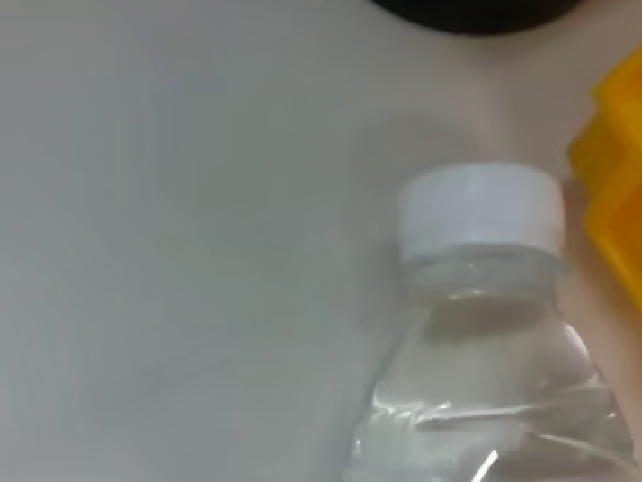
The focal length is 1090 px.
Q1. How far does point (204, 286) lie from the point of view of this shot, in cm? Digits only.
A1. 23.8

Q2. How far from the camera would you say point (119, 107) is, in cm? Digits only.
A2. 24.9

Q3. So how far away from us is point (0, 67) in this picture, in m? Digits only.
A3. 0.248

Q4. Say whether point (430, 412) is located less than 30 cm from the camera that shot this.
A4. Yes

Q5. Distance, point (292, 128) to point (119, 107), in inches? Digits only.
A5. 1.6

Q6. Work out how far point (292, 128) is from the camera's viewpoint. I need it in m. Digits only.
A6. 0.253

